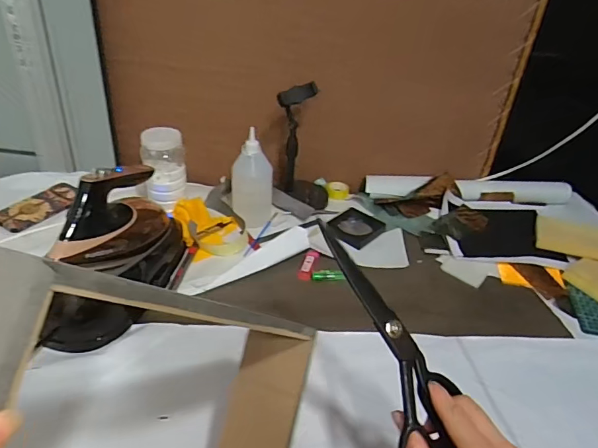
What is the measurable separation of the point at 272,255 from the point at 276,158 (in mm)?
280

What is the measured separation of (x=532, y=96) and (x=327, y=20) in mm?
642

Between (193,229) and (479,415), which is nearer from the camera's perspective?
(479,415)

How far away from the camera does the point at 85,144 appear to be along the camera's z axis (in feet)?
3.066

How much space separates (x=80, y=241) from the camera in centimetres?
62.1

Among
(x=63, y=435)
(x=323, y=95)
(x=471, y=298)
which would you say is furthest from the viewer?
(x=323, y=95)

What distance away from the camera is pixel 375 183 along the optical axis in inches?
38.84

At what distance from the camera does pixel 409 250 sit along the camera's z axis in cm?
86.8

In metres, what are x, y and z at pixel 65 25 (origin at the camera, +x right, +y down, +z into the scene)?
(-0.430, -0.366, 0.824)

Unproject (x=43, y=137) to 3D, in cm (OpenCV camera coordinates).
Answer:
(-52.9, -18.1, 92.8)

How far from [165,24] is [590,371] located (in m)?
1.014

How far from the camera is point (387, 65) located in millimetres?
939

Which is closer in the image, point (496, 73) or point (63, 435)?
point (63, 435)

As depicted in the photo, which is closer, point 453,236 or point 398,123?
point 453,236

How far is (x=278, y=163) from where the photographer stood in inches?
38.56

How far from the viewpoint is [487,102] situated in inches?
36.48

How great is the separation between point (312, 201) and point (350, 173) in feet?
0.407

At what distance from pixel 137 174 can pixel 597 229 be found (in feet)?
3.061

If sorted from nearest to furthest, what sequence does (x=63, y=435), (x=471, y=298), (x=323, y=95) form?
1. (x=63, y=435)
2. (x=471, y=298)
3. (x=323, y=95)

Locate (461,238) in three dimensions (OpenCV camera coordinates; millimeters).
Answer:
(322, 30, 887)

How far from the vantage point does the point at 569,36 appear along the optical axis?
3.628ft

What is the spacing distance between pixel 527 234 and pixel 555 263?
13.0 centimetres

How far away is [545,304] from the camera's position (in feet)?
2.480
